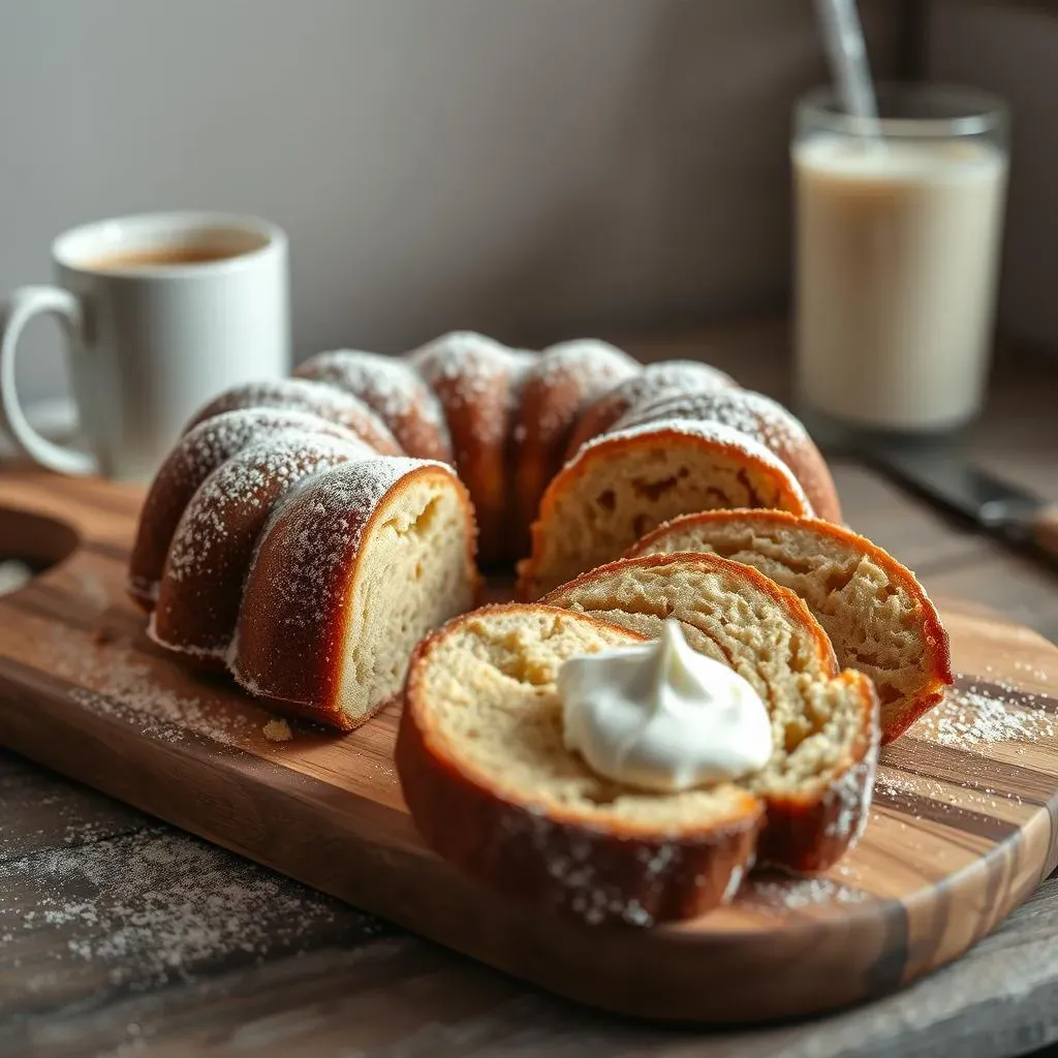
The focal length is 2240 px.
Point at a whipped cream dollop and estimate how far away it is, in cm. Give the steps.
Location: (661, 715)
Opposite edges: (560, 692), (769, 739)
Span in pixels = sqrt((769 - 560)**2 + (739 - 692)**2) = 214 px
Physical span ~ 5.5 cm
Distance from the camera = focal length * physical span / span in pixels = 2240 * 5.5 / 214 = 57.6 cm
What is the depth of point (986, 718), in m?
0.655
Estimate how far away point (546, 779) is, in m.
0.562
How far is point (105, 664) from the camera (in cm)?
69.2
